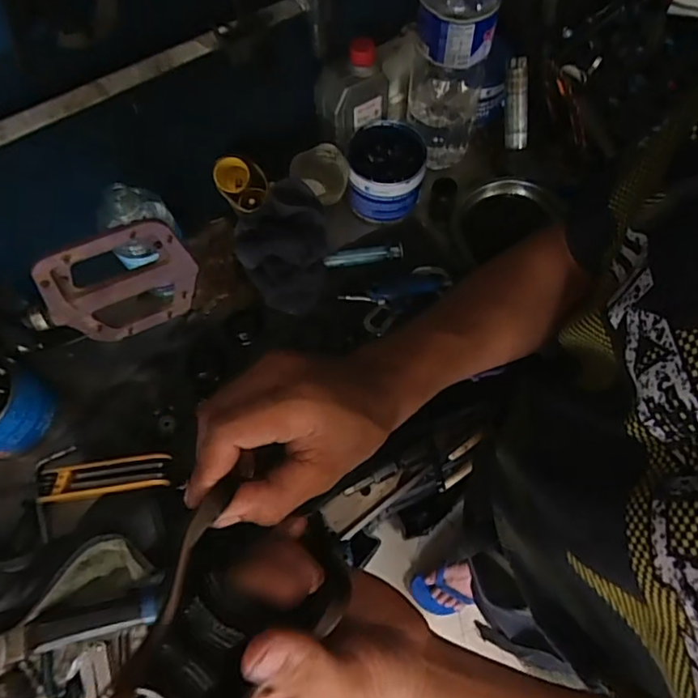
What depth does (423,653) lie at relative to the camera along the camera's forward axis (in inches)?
12.32

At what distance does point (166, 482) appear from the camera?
0.573 metres

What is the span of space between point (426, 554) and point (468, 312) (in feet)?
3.311

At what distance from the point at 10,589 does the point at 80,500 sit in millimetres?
89

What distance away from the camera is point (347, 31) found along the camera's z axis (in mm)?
575

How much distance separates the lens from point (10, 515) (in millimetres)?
583

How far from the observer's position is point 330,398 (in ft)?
0.947

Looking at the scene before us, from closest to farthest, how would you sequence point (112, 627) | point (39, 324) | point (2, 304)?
point (2, 304) → point (39, 324) → point (112, 627)

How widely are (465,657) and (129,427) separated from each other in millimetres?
420

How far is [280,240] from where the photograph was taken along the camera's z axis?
0.595 meters

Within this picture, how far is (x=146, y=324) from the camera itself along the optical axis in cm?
41.4

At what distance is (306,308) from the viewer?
0.637 metres

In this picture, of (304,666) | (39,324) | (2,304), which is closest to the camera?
(304,666)

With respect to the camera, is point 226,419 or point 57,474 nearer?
point 226,419

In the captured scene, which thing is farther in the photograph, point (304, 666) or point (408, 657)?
point (408, 657)

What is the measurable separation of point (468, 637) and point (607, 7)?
1.280m

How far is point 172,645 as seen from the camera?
10.92 inches

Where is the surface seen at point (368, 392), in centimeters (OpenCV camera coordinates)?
(1.2, 2.3, 31.4)

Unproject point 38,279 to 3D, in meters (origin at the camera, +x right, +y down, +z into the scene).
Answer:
(-0.193, -0.045, 0.337)

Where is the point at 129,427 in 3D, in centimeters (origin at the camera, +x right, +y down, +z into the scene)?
(-23.8, 8.0, 60.3)

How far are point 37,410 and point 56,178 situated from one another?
0.244 m

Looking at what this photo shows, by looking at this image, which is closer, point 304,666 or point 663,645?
point 304,666

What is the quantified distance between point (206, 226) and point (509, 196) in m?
0.408
